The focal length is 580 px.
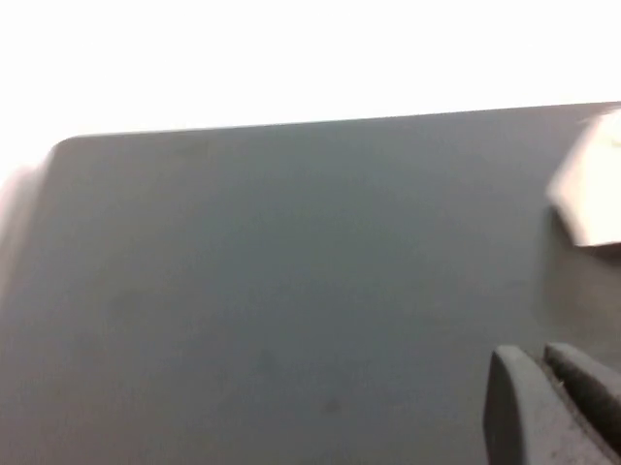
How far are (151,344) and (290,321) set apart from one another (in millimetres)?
85

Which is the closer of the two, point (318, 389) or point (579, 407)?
point (579, 407)

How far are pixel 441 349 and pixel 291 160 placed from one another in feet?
0.759

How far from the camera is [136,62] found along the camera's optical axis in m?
0.533

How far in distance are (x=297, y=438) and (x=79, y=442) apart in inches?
4.44

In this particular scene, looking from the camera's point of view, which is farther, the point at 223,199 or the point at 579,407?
the point at 223,199

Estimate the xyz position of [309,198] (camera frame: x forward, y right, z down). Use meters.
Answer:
(0.470, 0.002, -0.034)

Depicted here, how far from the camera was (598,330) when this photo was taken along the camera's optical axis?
36.3cm

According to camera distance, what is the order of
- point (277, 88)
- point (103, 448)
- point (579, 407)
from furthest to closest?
point (277, 88), point (103, 448), point (579, 407)

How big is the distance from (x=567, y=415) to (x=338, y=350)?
0.269m

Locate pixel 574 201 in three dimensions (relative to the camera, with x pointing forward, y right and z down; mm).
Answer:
(441, 200, -29)

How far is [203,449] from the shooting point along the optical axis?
11.88 inches

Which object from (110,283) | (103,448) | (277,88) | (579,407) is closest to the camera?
(579,407)

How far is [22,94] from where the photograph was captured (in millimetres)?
536

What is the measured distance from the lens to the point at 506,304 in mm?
380

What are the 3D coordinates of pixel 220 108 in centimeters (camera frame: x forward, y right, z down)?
(56.9, -8.3, -12.8)

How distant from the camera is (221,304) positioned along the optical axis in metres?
0.379

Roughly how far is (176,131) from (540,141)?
0.339m

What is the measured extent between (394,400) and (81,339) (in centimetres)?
19.0

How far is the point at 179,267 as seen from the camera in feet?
1.333

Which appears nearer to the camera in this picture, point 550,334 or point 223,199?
point 550,334

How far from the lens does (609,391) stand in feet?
0.300

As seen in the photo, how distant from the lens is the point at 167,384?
13.08 inches
